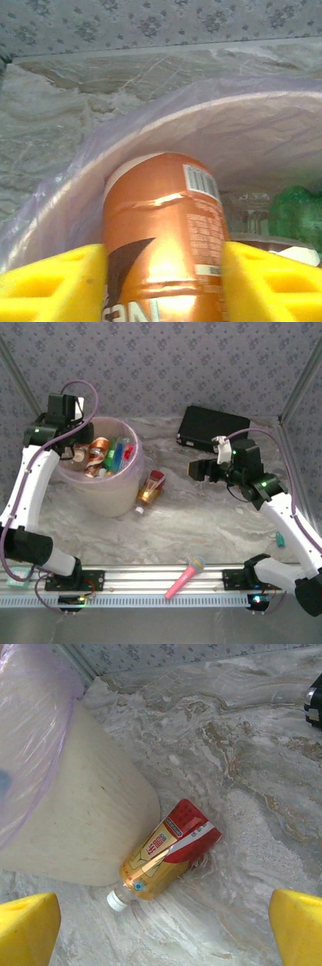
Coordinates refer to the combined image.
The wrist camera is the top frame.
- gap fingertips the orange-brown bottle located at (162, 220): 2 cm.
